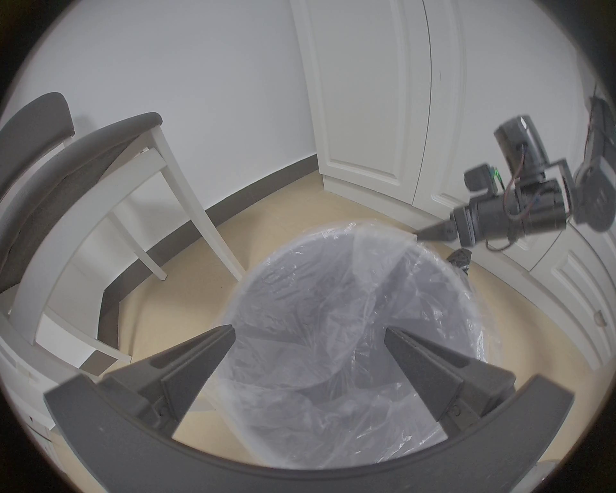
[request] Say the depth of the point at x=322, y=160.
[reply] roughly 61.2 centimetres
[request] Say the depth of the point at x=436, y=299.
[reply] roughly 14.6 centimetres
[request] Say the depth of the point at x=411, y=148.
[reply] roughly 34.3 centimetres
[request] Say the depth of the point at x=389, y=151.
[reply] roughly 39.4 centimetres
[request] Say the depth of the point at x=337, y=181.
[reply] roughly 64.1 centimetres
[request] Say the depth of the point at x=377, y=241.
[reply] roughly 17.0 centimetres
